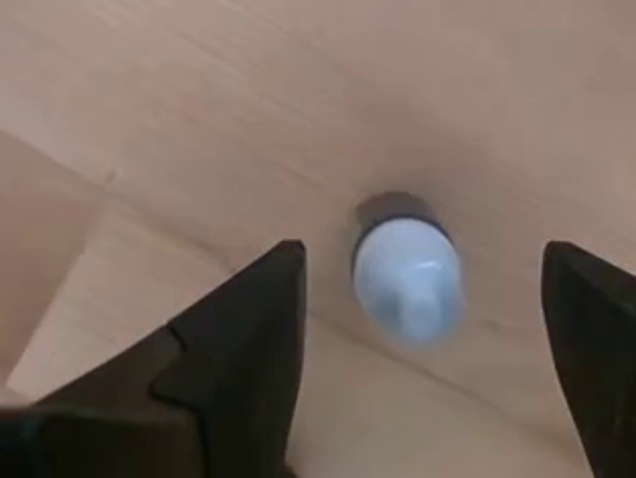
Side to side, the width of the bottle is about two centimetres.
